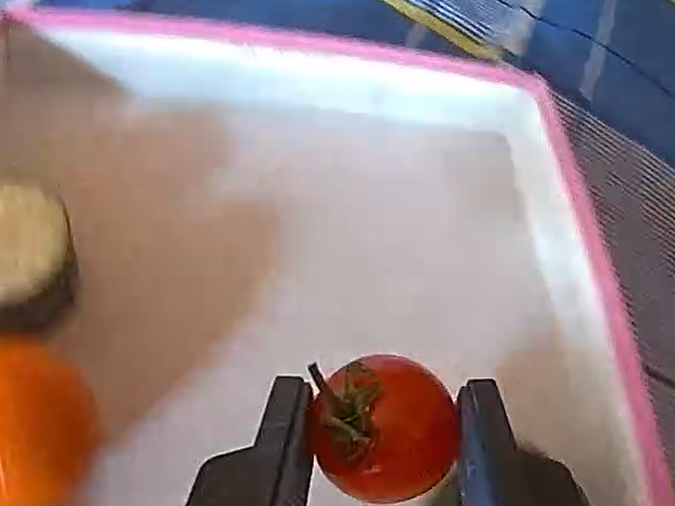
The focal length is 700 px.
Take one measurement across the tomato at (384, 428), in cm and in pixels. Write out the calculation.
True size ~ 2.6 cm
Edges: (384, 354), (384, 504)
Size in pixels = 504 - 354 = 150 px
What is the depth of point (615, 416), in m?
0.184
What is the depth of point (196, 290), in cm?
19.0
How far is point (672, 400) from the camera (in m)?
0.221
